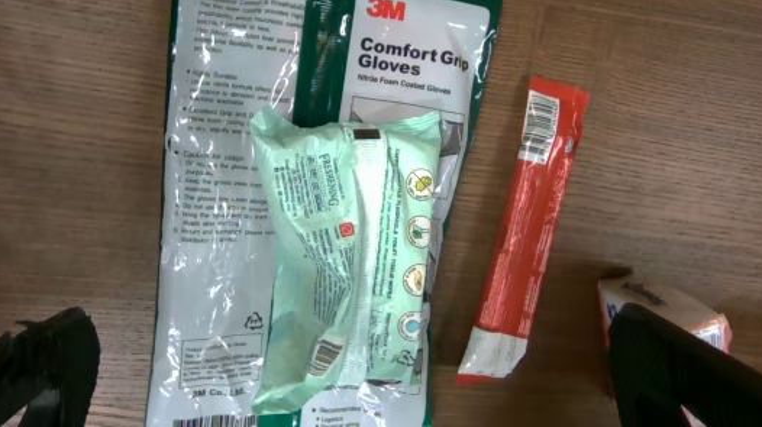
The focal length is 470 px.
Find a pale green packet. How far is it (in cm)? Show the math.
Position in the image: (345, 171)
Edges: (346, 123), (346, 384)
Size in pixels = 384 − 123 = 261 px
Actual size ≈ 10.8 cm
Depth = focal length × actual size / size in pixels = 470 × 10.8 / 261 = 19.4 cm
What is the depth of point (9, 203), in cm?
20.4
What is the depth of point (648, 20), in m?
0.229
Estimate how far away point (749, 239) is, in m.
0.252
